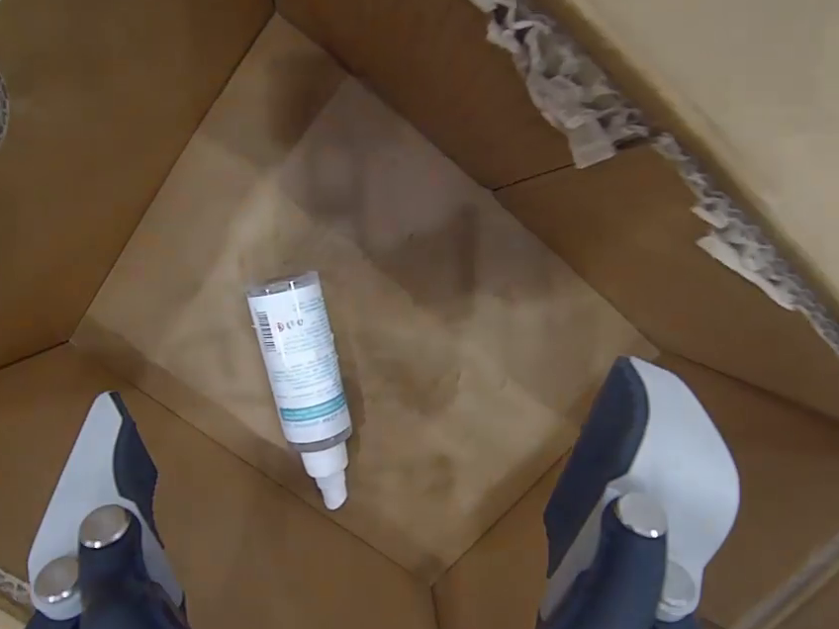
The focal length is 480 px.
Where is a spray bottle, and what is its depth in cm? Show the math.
Pixel: (297, 374)
Edges: (274, 403), (344, 385)
Size in the image = √((344 − 274)² + (403 − 385)²) = 72 px
Actual size ≈ 3.9 cm
Distance from the camera = focal length × actual size ÷ size in the image = 480 × 3.9 ÷ 72 = 26.0 cm
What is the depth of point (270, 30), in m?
0.235
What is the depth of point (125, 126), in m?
0.188
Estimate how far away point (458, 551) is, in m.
0.326
